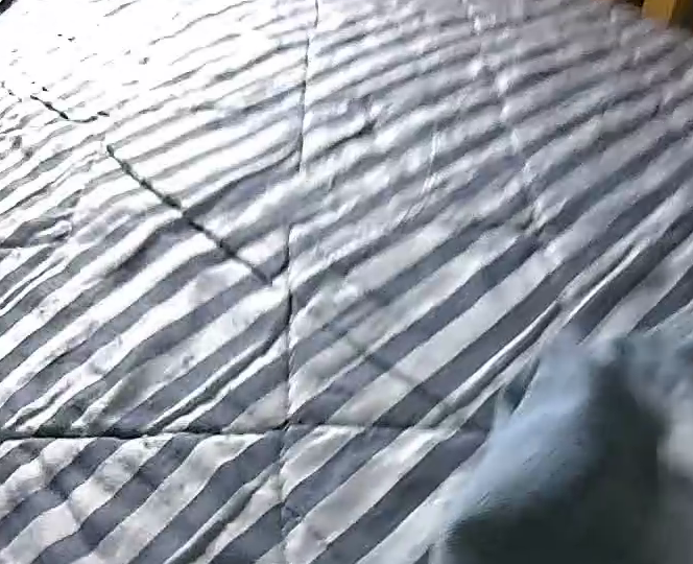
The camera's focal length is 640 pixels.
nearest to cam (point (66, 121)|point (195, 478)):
point (195, 478)
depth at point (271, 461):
0.18 meters
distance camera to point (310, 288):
0.23 meters
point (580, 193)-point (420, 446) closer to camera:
point (420, 446)
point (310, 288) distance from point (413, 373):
0.05 meters
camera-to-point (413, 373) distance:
0.20 meters
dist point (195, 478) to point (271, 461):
0.02 meters
